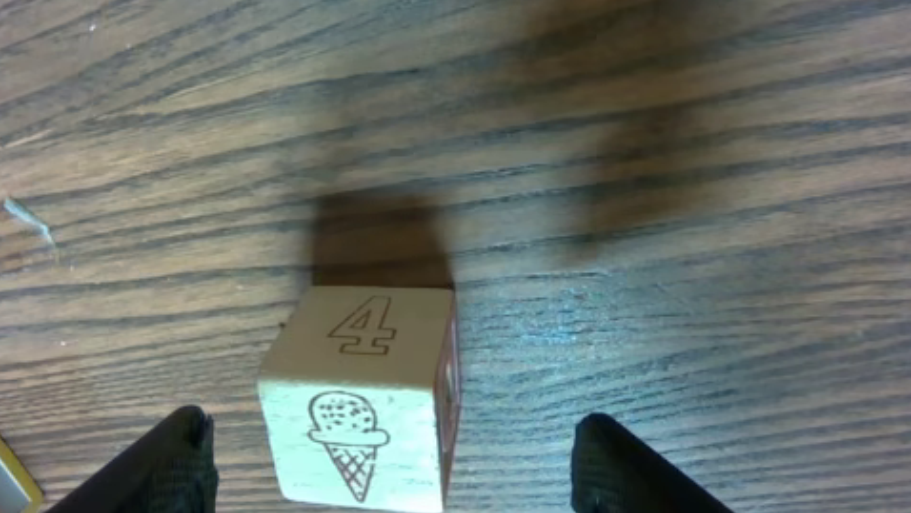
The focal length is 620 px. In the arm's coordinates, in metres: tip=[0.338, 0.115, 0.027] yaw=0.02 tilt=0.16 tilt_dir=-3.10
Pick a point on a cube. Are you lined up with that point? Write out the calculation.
Cube: at (359, 391)
Where the gripper would land: (410, 427)
Gap right in the picture ≈ -0.008 m
Gap up in the picture ≈ 0.005 m
Picture right, in the arm's axes = (cos(yaw), sin(yaw)) = (cos(0.02), sin(0.02)) = (1.000, 0.020)
Picture up, in the arm's axes = (-sin(yaw), cos(yaw)) = (-0.020, 1.000)
Move = gap right × picture right + gap up × picture up = -0.008 × (1.000, 0.020) + 0.005 × (-0.020, 1.000) = (-0.008, 0.005) m
Goal = tip + move = (0.338, 0.115) + (-0.008, 0.005) = (0.330, 0.120) m
Length of the move = √((-0.008)² + 0.005²) = 0.009 m
Lined up (within 0.02 m)? 0.009 < 0.02, so yes
